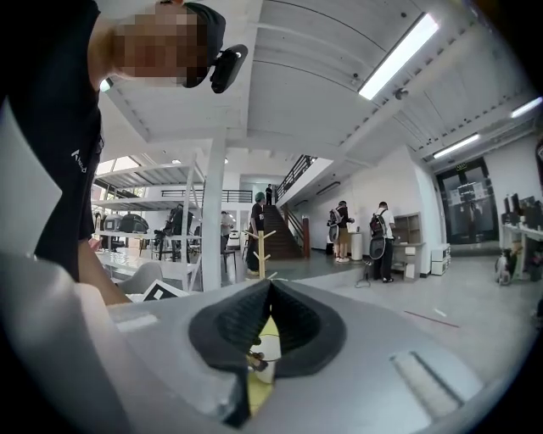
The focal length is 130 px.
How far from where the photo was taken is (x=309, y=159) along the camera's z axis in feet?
14.20

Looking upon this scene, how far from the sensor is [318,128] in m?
2.12

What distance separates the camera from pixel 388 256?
199.5cm

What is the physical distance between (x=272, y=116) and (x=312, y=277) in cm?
296.2

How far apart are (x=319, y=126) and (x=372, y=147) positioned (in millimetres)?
1541

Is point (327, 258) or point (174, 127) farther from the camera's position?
point (327, 258)

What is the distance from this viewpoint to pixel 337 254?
3483 mm

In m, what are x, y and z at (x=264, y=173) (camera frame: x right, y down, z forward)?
(-0.320, -1.670, 4.941)

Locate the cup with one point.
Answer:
[260, 354]

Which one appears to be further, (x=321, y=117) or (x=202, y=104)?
(x=321, y=117)

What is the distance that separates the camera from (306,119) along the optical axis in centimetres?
194.5

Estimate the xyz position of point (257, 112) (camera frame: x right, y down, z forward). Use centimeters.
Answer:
(-24.8, -172.4, 179.8)

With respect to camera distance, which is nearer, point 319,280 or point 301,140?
point 319,280

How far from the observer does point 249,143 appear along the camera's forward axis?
7.125ft

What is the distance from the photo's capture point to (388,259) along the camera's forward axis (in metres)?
1.98

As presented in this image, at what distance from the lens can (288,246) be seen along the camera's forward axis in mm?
4444

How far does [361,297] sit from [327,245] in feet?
9.88

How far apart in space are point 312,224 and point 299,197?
5.644 feet
